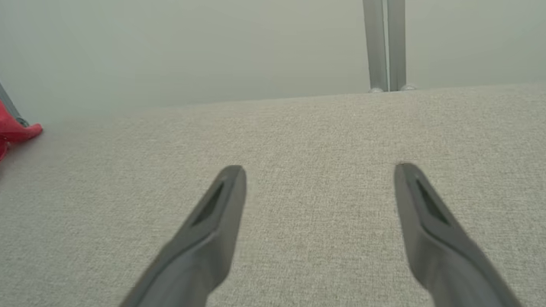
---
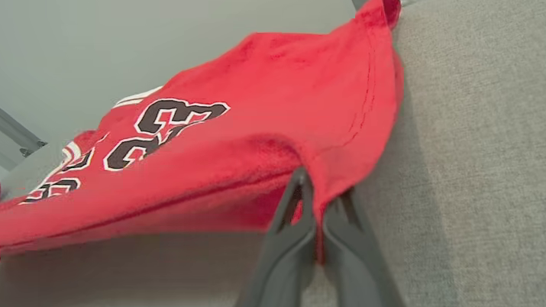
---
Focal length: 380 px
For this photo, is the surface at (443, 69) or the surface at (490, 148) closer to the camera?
The surface at (490, 148).
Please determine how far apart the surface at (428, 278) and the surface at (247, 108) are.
Approximately 17.7 cm.
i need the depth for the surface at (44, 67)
Approximately 89.2 cm.
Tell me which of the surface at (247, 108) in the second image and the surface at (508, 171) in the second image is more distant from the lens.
The surface at (247, 108) in the second image.
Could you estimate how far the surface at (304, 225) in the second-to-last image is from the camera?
Approximately 28.8 cm.
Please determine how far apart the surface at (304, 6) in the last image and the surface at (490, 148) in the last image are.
Approximately 53.7 cm.
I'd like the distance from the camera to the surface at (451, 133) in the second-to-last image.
Approximately 34.9 cm.
